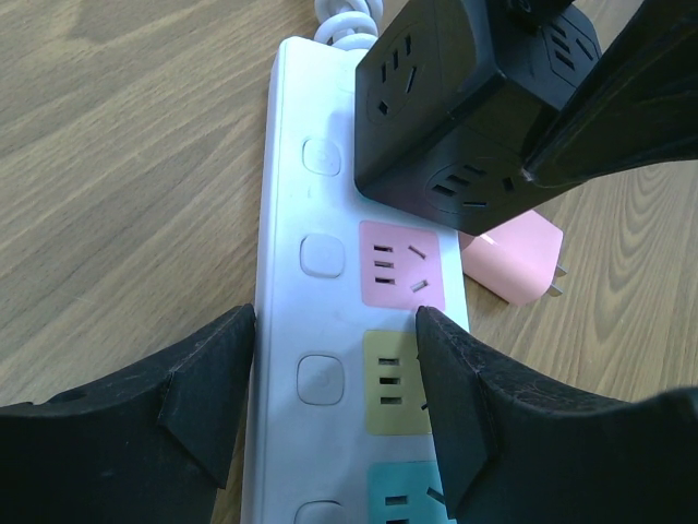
Prompt: Distance from camera to the point at (x=662, y=237): does it exceed 40 cm?
[A] No [B] Yes
Response: A

Prompt: Distance from camera to the point at (x=195, y=131): does it exceed 9.9 cm?
[A] Yes [B] No
Response: A

Prompt: Distance from camera to the long white power strip at (x=317, y=257): does it exceed 28 cm?
[A] Yes [B] No
Response: B

Prompt: Distance from camera to the point at (x=383, y=159): does it exceed 30 cm?
[A] No [B] Yes
Response: A

Prompt: Distance from camera to the point at (x=94, y=150): does it exceed 8 cm?
[A] Yes [B] No
Response: A

Prompt: Distance from camera to the point at (x=274, y=423): does it exceed 18 cm?
[A] Yes [B] No
Response: B

Prompt: Check whether the distance from the camera to the point at (x=157, y=333) is below 22 cm.
[A] Yes [B] No
Response: A

Prompt: How far off is the point at (x=59, y=90) from whoever took this picture?
[A] 17 cm [B] 28 cm
Response: A

